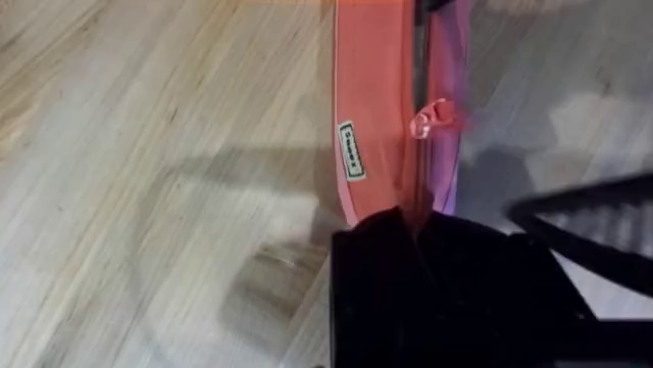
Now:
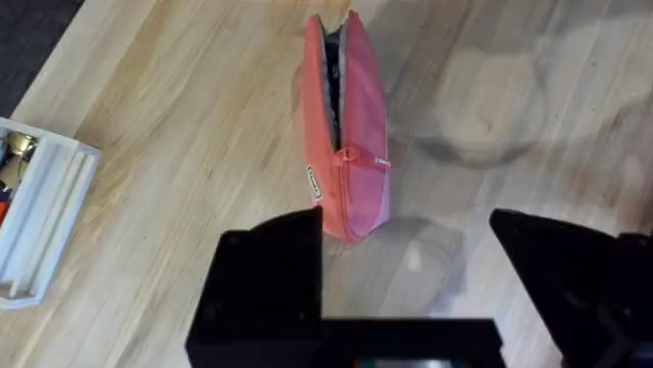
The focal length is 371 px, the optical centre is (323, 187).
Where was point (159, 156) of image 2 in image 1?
[88, 76]
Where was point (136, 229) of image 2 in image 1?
[45, 194]
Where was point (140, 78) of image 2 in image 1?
out of view
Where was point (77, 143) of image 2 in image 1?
out of view
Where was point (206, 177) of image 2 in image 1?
[167, 119]
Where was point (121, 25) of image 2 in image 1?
out of view
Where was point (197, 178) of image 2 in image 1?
[152, 119]
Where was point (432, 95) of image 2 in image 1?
[531, 26]
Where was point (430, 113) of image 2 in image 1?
[525, 55]
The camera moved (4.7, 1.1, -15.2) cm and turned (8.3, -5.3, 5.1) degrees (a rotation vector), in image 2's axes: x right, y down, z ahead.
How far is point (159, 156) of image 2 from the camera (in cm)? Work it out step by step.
In image 1: (88, 76)
Lens distortion: small
Without the rotation = (88, 76) rotated by (-8.3, 5.3, -5.1) degrees = (133, 155)
Parallax in x = 133 - 159 = -26 px
Pixels from centre = 133 - 323 = -190 px
Depth = (focal length * move right - pixels from centre * move ahead) / parallax = (371 * 4.7 - (-190) * (-15.2)) / (-26) = (1743.7 - 2888) / (-26) = -1144.3 / (-26) = 44.0 cm
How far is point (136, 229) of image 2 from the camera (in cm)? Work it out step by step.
In image 1: (45, 194)
Lens distortion: small
Without the rotation = (45, 194) rotated by (-8.3, 5.3, -5.1) degrees = (95, 268)
Parallax in x = 95 - 136 = -41 px
Pixels from centre = 95 - 323 = -228 px
Depth = (focal length * move right - pixels from centre * move ahead) / parallax = (371 * 4.7 - (-228) * (-15.2)) / (-41) = (1743.7 - 3465.6) / (-41) = -1721.9 / (-41) = 42.0 cm
